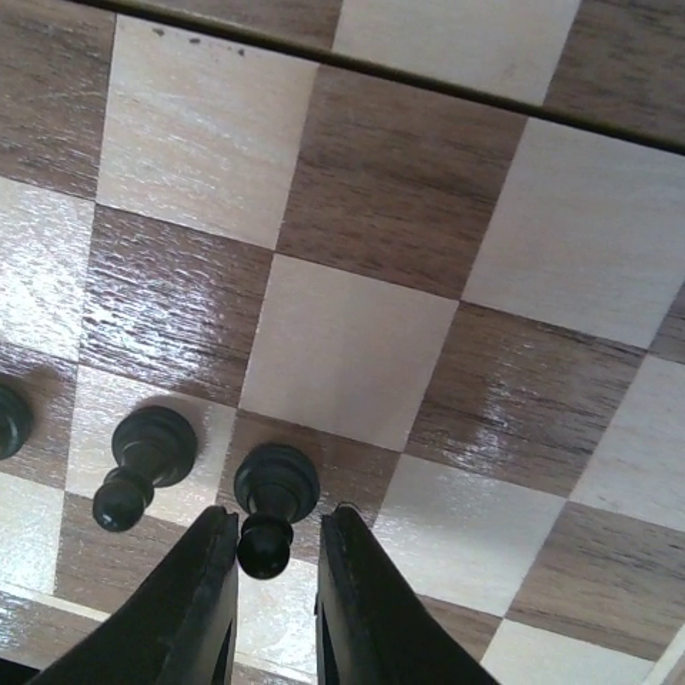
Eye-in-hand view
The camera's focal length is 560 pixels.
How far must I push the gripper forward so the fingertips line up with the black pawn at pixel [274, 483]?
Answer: 8 millimetres
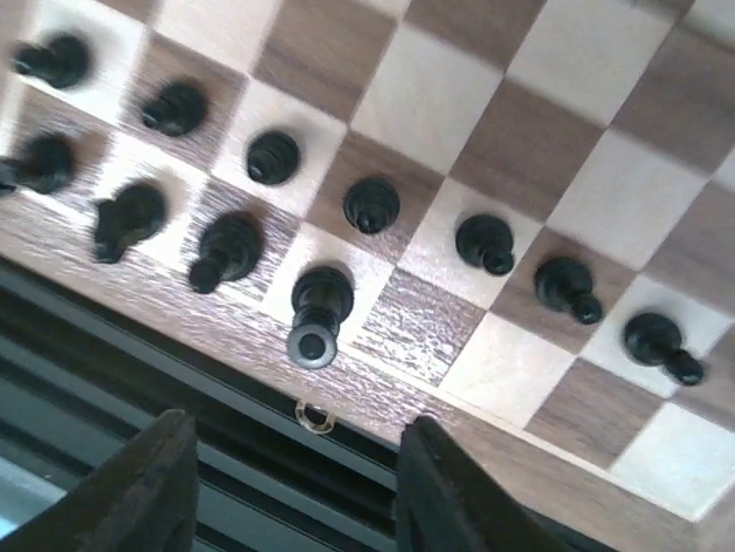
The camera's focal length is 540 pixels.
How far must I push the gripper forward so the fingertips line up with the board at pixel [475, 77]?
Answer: 77 millimetres
